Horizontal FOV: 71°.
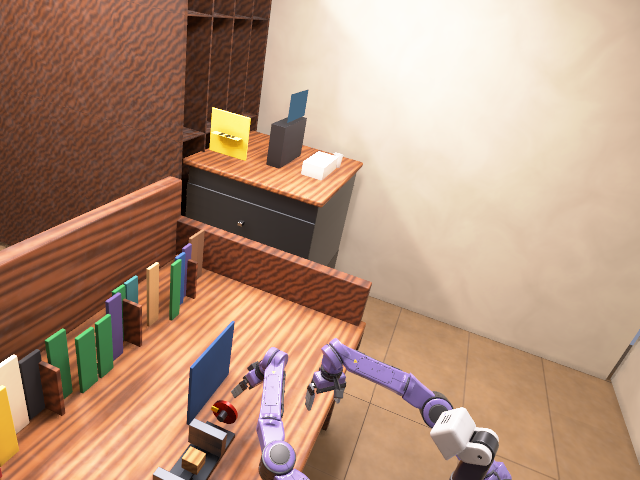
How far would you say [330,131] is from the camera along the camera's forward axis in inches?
139.62

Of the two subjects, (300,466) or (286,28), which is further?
(286,28)

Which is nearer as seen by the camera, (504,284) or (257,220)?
(257,220)

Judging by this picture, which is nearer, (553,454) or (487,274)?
(553,454)

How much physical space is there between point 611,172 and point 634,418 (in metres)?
1.728

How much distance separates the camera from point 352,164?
10.921 feet

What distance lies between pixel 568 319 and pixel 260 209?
256.4 cm

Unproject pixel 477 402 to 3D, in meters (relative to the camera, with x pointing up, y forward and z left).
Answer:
(-1.140, 3.129, -1.105)

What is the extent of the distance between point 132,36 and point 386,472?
2.851 metres

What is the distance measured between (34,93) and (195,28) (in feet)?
3.927

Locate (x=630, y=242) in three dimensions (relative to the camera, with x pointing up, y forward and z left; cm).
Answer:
(-1.8, 313.4, -218.1)

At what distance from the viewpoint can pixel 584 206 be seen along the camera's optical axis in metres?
3.141

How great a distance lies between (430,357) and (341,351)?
2.349 meters

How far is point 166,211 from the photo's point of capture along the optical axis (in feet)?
7.672

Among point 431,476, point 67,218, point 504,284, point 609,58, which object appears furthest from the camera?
point 504,284

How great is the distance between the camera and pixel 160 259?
243.1 centimetres

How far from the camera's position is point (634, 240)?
3120 millimetres

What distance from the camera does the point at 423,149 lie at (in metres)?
3.358

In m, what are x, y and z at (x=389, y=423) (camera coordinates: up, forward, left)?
(-1.164, 2.830, -0.441)

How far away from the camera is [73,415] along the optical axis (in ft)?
5.254

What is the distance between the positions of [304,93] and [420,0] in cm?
99.1

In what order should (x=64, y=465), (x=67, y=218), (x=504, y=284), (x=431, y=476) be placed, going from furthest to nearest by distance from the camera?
(x=504, y=284) → (x=67, y=218) → (x=431, y=476) → (x=64, y=465)

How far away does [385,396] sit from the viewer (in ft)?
9.914
